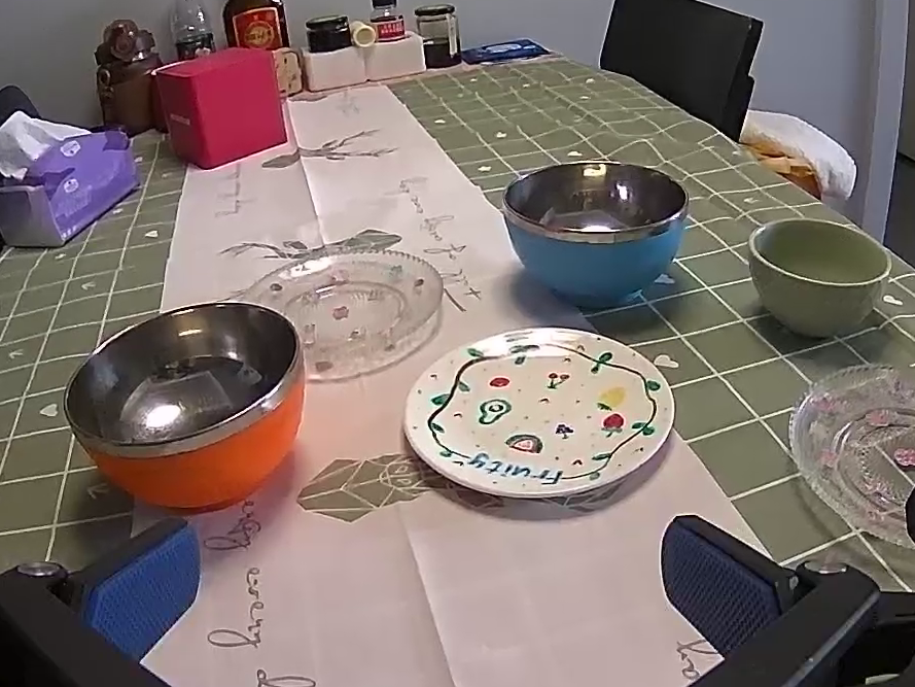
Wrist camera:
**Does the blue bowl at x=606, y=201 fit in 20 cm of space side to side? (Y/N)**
Y

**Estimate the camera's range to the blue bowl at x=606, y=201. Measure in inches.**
21.4

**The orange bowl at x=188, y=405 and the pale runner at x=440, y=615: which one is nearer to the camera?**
pale runner

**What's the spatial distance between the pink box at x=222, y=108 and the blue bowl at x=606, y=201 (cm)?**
51.5

